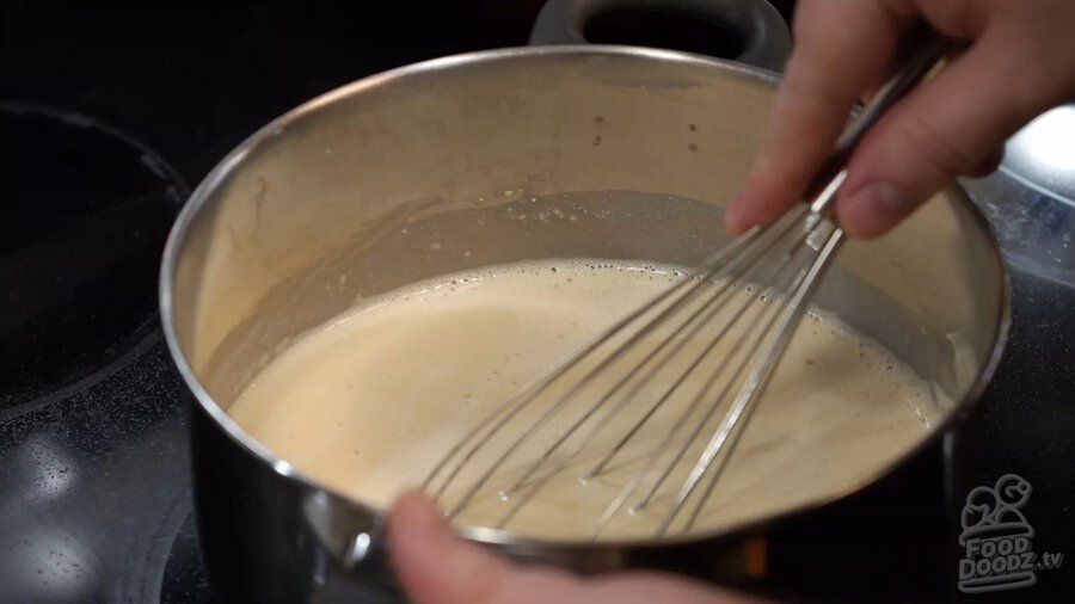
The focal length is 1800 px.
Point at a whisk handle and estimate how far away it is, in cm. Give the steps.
Position in the image: (878, 108)
Opposite edges: (814, 210), (938, 34)
Size in the image = sqrt((938 - 814)^2 + (210 - 34)^2) = 215 px
True size: about 5.7 cm
Depth = focal length * true size / size in the image = 1800 * 5.7 / 215 = 47.7 cm
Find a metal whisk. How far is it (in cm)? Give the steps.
Position in the image: (668, 365)
Opposite edges: (496, 527), (947, 50)
Size in the image = sqrt((947 - 496)^2 + (527 - 50)^2) = 656 px
True size: about 20.3 cm
Depth = focal length * true size / size in the image = 1800 * 20.3 / 656 = 55.7 cm
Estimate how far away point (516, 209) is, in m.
0.626
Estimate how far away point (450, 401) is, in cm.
57.7
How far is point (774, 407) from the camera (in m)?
0.573
